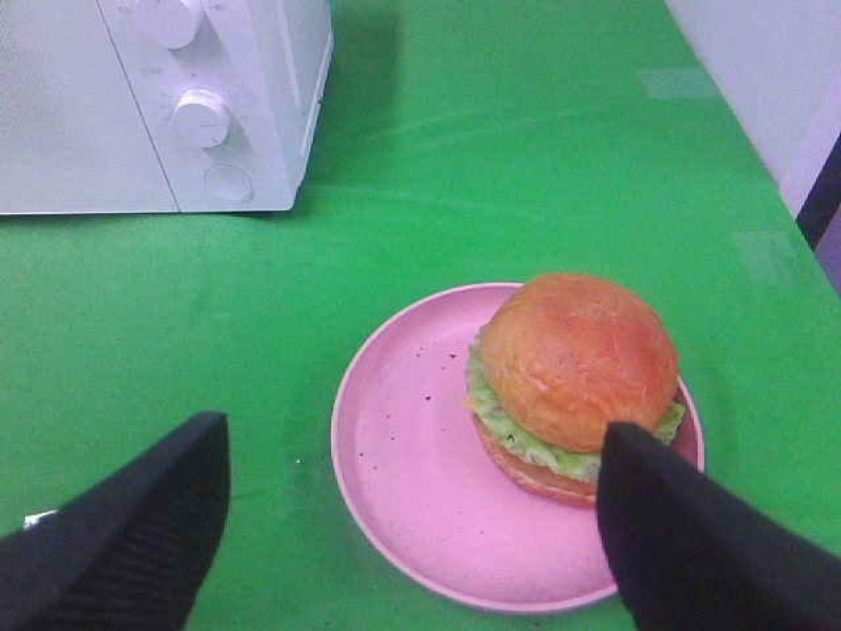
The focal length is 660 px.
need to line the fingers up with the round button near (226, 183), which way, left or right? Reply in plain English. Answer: For alignment with the round button near (226, 183), the direction of travel is left.
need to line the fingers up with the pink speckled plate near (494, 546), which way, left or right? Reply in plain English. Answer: For alignment with the pink speckled plate near (494, 546), the direction of travel is right.
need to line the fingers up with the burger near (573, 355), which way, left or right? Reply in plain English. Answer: For alignment with the burger near (573, 355), the direction of travel is right.
